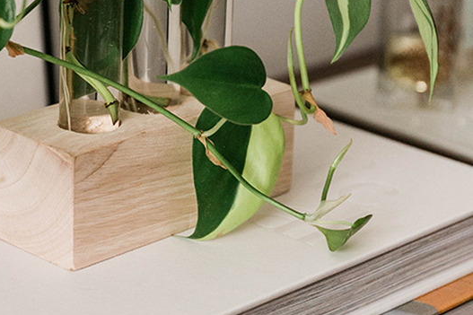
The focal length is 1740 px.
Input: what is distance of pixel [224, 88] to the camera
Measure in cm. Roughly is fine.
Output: Approx. 87 cm
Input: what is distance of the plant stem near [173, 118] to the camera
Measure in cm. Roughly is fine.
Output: Approx. 89 cm
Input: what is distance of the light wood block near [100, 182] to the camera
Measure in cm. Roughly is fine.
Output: Approx. 90 cm
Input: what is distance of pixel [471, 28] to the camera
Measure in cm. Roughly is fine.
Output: Approx. 131 cm
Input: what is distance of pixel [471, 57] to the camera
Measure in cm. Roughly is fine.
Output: Approx. 132 cm
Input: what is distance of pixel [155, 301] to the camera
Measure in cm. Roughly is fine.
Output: Approx. 87 cm
